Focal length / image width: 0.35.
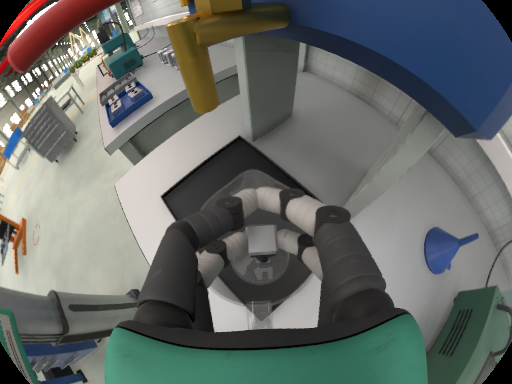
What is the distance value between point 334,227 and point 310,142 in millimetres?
357

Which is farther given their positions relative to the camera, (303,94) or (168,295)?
(303,94)

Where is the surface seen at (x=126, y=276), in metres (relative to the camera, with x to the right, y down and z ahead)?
(-1.000, 0.652, 1.018)

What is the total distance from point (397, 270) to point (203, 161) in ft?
1.503

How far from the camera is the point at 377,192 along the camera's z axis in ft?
0.653

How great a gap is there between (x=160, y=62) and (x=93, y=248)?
1.628m

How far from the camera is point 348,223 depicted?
70 millimetres

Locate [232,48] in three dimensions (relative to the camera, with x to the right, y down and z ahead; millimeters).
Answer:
(-121, -738, 708)

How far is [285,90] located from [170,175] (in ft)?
1.022

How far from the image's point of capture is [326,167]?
356 millimetres

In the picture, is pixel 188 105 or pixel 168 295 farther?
pixel 188 105

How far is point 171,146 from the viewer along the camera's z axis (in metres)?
0.406

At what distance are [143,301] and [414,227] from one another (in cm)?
45.7

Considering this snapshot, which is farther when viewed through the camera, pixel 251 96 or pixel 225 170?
pixel 225 170

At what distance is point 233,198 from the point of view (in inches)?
4.23

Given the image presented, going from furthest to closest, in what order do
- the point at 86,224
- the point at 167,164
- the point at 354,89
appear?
1. the point at 86,224
2. the point at 354,89
3. the point at 167,164

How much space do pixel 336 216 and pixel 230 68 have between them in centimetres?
73.8

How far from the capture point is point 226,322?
0.236 meters

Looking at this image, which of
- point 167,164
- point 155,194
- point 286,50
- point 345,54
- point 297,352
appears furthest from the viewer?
point 167,164

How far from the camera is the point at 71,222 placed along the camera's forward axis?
122.6cm

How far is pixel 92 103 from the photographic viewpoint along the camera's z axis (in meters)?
2.463

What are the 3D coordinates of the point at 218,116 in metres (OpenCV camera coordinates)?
(-0.100, -0.202, 0.443)

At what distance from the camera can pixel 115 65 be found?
2.065ft
